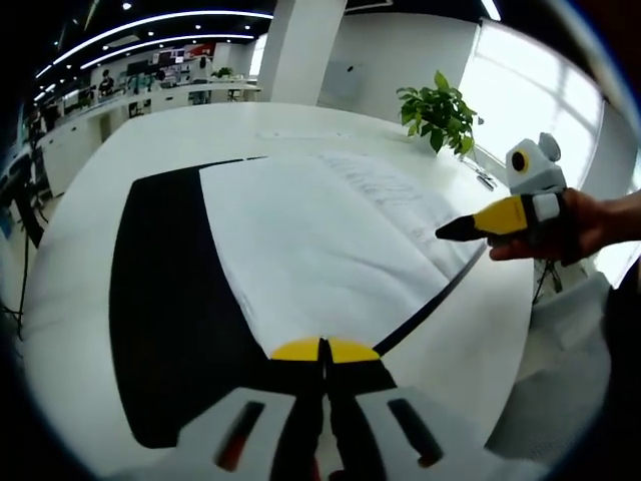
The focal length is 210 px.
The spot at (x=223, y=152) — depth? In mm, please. approximately 315mm
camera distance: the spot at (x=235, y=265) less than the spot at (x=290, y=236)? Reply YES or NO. YES
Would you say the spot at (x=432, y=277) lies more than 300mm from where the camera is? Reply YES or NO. NO
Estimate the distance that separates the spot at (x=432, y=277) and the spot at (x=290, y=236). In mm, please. approximately 145mm
